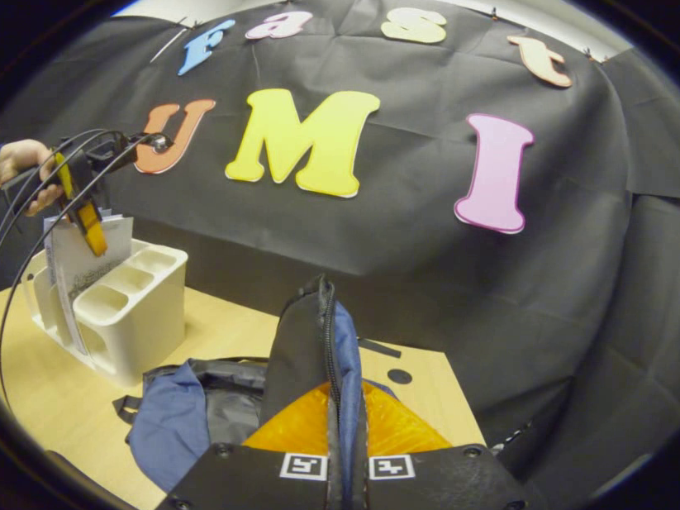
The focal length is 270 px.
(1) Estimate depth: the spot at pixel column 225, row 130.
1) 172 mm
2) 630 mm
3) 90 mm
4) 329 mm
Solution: 2)
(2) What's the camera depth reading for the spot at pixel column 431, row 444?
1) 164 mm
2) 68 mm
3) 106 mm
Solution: 2)
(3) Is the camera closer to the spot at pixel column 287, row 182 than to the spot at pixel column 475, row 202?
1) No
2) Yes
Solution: 1)
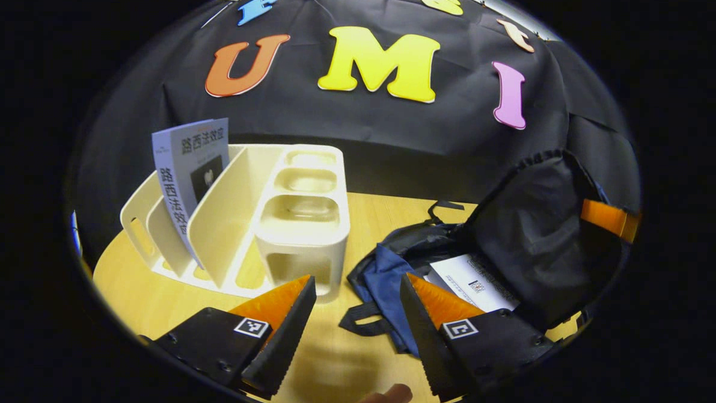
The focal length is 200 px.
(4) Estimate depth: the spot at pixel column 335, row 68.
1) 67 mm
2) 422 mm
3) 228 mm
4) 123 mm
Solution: 2)
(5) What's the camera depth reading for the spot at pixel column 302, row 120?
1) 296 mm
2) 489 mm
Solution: 2)
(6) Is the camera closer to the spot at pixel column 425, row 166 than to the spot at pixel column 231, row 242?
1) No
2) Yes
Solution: 1)
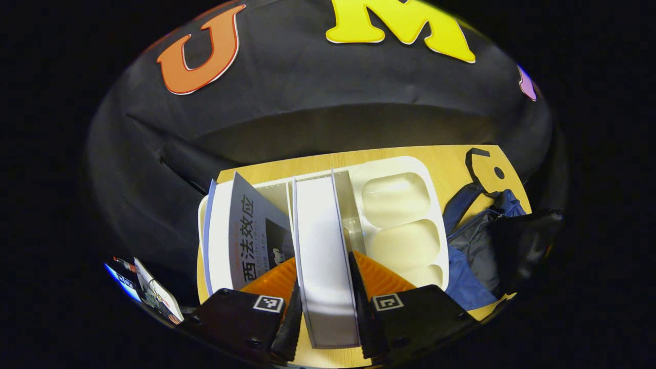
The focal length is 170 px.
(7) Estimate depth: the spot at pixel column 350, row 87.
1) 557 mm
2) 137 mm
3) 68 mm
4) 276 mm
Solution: 4)
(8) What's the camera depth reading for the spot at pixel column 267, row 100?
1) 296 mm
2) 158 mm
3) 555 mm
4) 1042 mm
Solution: 1)
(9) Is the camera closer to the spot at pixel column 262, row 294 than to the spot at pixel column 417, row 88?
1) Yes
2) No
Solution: 1)
